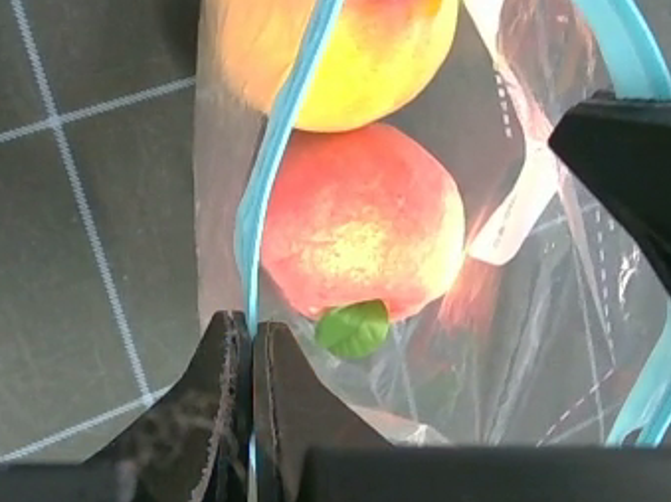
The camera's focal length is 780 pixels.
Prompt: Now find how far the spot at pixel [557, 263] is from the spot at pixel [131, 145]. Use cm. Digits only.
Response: 21.4

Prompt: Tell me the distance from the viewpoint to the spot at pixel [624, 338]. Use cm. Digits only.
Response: 41.3

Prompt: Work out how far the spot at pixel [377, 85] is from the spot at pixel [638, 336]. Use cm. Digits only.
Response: 26.1

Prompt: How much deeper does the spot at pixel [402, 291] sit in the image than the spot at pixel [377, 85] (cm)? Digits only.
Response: 4.4

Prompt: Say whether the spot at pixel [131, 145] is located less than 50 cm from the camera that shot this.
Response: yes

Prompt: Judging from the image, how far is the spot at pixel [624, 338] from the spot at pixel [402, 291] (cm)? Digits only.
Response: 19.8

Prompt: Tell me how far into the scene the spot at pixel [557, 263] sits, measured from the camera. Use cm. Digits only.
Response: 38.1

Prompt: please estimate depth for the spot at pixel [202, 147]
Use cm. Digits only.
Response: 28.3

